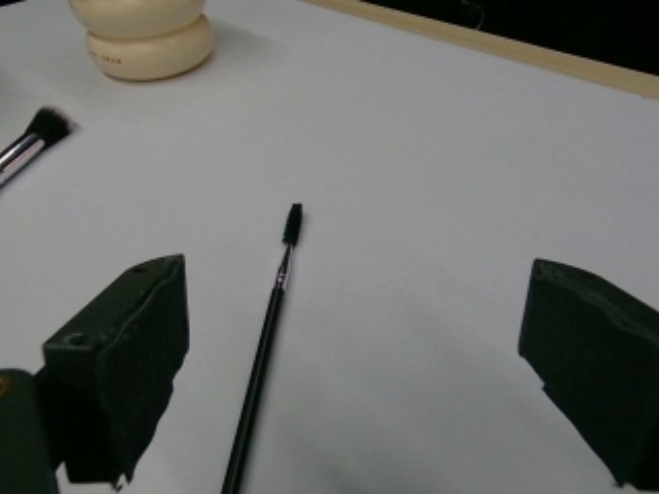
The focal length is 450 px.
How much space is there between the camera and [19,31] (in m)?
0.438

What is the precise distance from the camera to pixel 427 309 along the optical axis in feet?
0.635

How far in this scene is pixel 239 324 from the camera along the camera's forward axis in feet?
0.624

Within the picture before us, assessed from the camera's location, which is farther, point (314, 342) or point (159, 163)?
point (159, 163)

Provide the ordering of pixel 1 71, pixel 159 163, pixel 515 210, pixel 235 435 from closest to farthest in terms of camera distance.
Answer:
pixel 235 435 → pixel 515 210 → pixel 159 163 → pixel 1 71

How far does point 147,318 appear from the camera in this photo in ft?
0.246

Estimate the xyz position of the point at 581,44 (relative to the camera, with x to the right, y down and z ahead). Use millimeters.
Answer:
(690, -556, 1248)

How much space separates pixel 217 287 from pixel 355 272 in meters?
0.064

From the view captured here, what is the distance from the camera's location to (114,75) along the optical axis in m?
0.347

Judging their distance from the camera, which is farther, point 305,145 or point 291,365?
point 305,145

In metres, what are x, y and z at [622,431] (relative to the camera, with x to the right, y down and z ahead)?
(0.047, 0.030, 0.074)

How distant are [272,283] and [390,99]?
0.591 ft

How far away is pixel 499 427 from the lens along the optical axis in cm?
15.9

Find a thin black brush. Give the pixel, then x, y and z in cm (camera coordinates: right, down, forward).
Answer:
(266, 340), at (-2.6, 3.8, 18.1)

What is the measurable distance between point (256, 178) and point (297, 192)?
0.028m

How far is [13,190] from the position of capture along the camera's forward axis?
0.259m

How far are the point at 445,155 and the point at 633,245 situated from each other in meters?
0.107

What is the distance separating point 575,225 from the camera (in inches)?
8.95
